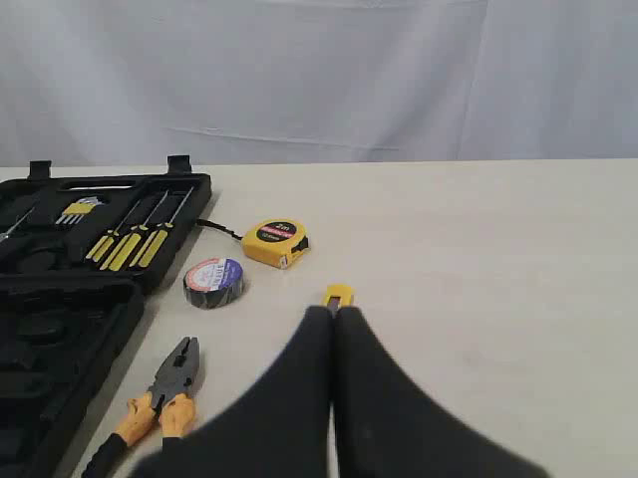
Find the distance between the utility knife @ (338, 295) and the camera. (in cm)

about 43.4 cm

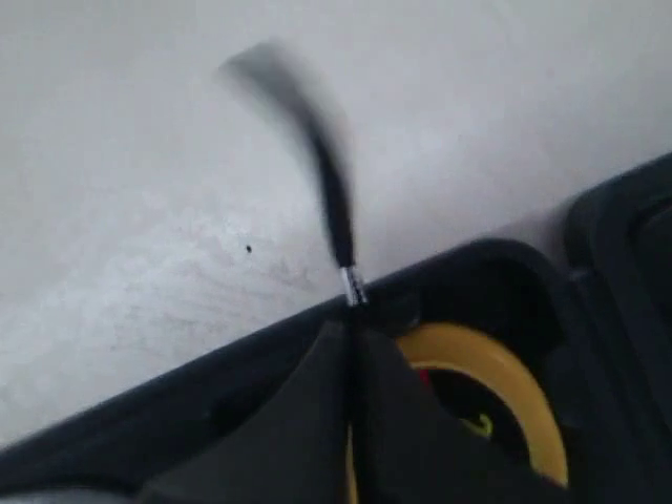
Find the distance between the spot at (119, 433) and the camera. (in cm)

about 13.1 cm

